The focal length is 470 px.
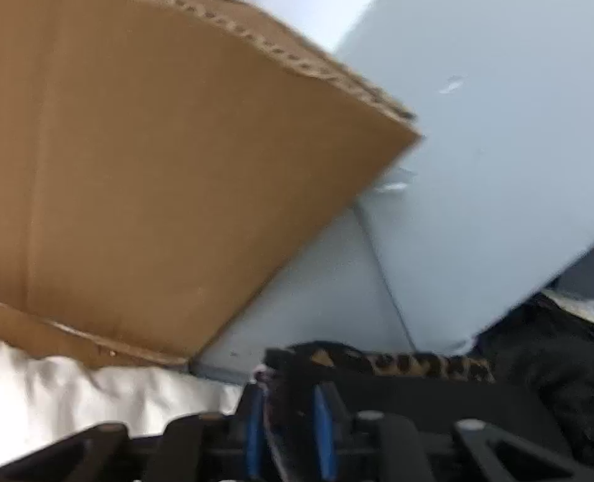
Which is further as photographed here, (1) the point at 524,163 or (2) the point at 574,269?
(2) the point at 574,269

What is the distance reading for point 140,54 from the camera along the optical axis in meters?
0.140

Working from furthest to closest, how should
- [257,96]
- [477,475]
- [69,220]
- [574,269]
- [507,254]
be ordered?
[574,269]
[507,254]
[69,220]
[257,96]
[477,475]

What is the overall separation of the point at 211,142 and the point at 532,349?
0.296 m

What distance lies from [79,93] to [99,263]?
0.101 m

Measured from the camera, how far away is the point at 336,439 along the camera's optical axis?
9.8 cm

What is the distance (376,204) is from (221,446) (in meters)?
0.179

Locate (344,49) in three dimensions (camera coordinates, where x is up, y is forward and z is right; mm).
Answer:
(81, 182, 20)

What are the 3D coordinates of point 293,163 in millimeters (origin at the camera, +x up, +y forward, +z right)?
(30, 176, -1)

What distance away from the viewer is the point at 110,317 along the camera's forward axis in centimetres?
25.3

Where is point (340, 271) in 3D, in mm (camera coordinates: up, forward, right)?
(-18, 276, 26)

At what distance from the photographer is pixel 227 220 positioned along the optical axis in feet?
0.666

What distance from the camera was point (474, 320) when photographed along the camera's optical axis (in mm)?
323

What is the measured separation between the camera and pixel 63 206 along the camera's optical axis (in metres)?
0.198

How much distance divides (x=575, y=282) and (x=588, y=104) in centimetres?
38.7

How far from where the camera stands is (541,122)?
0.690ft

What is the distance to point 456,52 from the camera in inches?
7.43

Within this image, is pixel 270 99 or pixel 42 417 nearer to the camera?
pixel 270 99

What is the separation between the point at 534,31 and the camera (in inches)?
7.10

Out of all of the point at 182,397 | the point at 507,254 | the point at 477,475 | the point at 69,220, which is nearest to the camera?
the point at 477,475

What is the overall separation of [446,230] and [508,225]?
4.0cm

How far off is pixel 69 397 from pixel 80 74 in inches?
6.03

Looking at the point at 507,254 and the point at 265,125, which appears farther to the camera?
the point at 507,254
